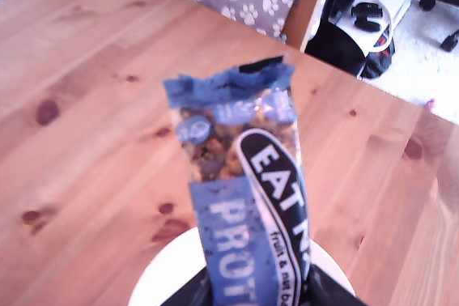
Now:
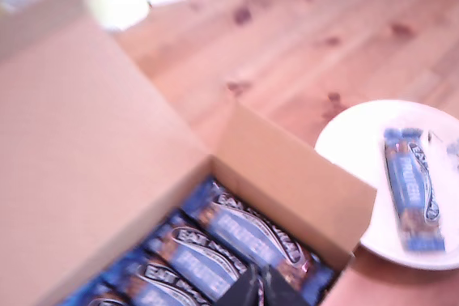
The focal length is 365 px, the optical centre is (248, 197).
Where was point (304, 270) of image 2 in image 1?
out of view
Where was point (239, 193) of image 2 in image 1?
out of view
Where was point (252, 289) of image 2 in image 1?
on the gripper
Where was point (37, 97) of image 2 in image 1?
out of view
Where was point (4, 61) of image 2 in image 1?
out of view
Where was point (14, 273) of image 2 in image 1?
out of view
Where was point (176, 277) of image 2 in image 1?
out of view
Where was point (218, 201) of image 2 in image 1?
out of view
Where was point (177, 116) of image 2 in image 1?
out of view
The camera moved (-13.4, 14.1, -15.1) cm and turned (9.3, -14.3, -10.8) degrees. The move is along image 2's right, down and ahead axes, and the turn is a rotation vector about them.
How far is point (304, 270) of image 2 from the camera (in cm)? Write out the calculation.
Match in image 1: out of view, so can't triangulate
Estimated depth ≈ 29.9 cm
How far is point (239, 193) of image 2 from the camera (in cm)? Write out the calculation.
Match in image 1: out of view, so can't triangulate
Estimated depth ≈ 33.7 cm
